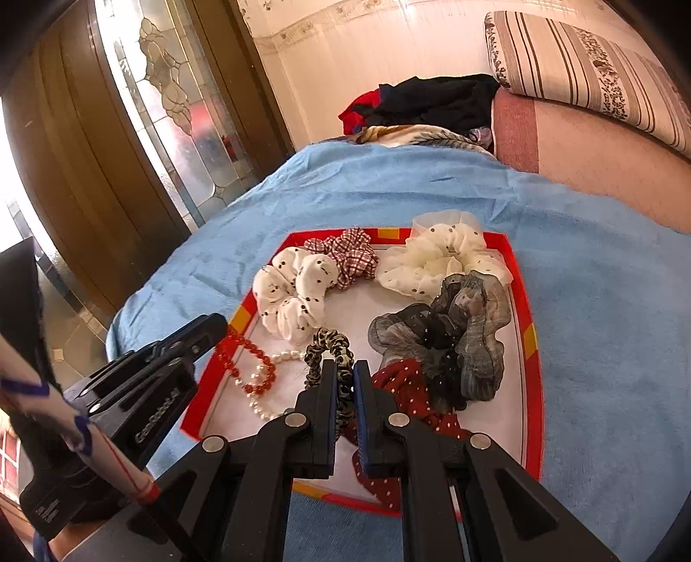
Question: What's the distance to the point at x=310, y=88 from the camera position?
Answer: About 85.5 centimetres.

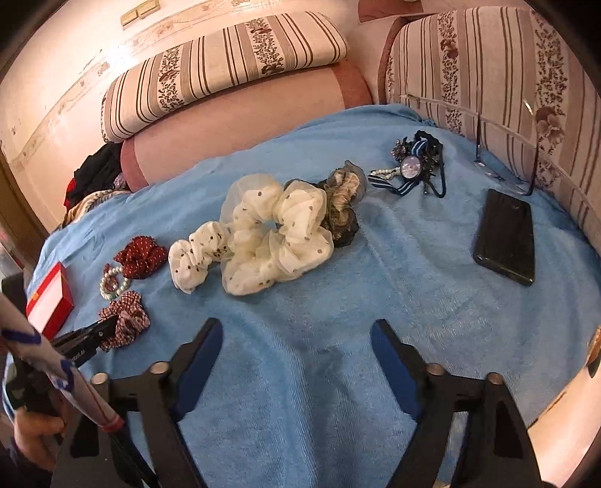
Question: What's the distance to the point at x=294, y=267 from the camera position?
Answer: About 19.8 centimetres.

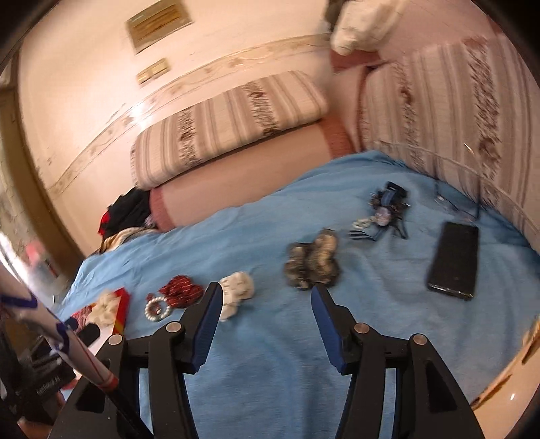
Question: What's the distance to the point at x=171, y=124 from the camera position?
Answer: About 66.9 centimetres.

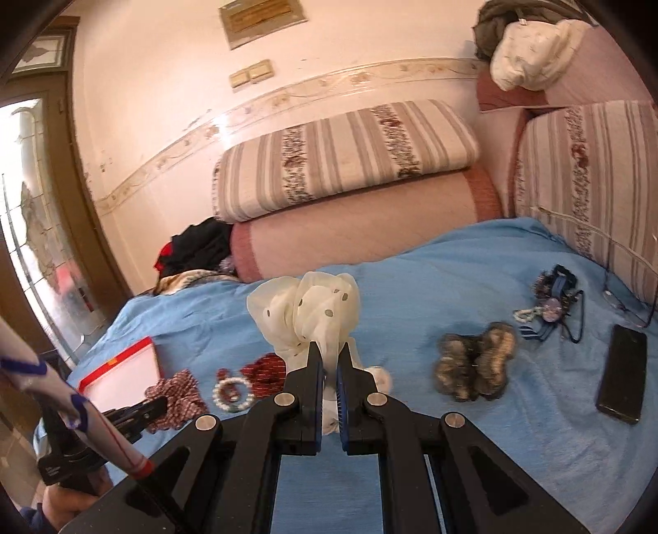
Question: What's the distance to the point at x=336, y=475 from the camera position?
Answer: About 19.5 centimetres.

